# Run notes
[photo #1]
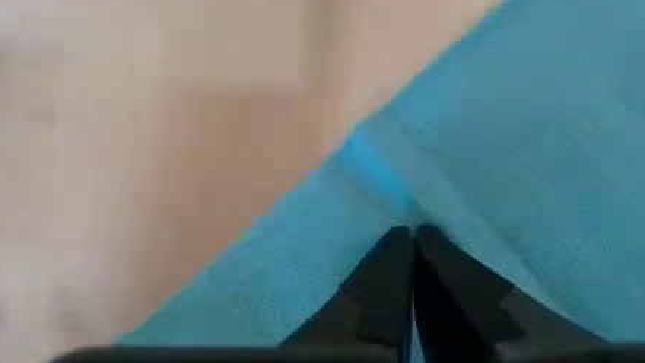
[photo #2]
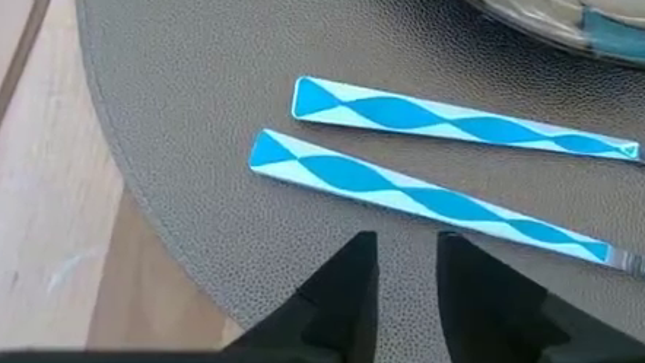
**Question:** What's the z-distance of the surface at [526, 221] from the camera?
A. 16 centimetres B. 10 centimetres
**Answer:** A

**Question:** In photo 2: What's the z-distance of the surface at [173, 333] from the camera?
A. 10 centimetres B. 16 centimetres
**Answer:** B

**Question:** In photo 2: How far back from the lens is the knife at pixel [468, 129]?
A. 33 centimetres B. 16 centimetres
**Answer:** B

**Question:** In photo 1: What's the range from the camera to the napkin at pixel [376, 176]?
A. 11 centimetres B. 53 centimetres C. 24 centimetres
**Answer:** A

